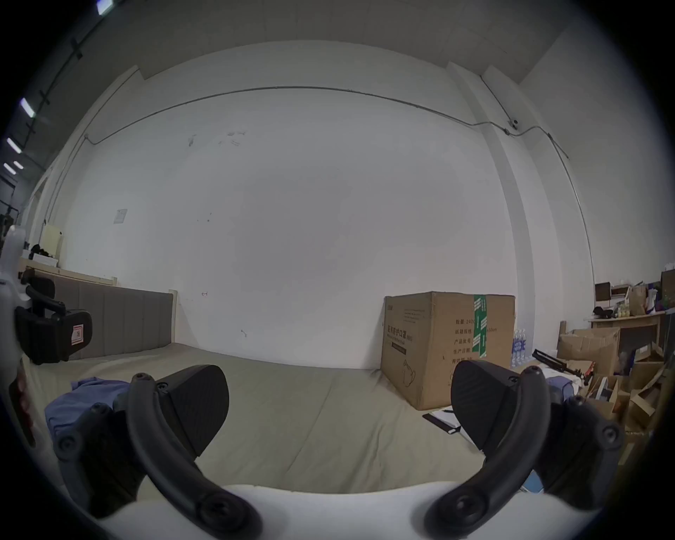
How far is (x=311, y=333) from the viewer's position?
4.069 feet

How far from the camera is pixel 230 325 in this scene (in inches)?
46.94

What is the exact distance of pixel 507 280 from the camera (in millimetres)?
1475

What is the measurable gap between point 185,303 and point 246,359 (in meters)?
0.622

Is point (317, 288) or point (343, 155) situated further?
point (343, 155)

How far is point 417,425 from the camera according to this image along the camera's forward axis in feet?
1.703

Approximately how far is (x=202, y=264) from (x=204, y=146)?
47.00 inches

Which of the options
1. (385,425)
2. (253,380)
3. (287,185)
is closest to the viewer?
(385,425)

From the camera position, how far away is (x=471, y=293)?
1402mm

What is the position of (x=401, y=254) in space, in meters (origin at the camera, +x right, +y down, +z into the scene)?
(0.460, -0.112, 1.387)

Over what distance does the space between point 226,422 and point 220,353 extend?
2.681 feet

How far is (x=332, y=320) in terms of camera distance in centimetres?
126.8

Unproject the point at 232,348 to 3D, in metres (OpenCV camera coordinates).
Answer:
(-0.707, 0.527, 1.164)

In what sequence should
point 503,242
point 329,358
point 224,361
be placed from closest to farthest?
point 224,361 → point 329,358 → point 503,242

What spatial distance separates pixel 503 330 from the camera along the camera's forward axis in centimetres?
70.5

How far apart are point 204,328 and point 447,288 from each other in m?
1.808

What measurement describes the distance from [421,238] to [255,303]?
1.277 m

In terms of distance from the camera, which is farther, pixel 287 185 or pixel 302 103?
pixel 302 103

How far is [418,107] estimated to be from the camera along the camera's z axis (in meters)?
1.763

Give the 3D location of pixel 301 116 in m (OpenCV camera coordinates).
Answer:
(-0.347, -1.482, 1.535)

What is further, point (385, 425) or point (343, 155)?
point (343, 155)

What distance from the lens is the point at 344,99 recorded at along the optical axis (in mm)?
1644

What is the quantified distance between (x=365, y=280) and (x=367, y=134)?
1348 mm
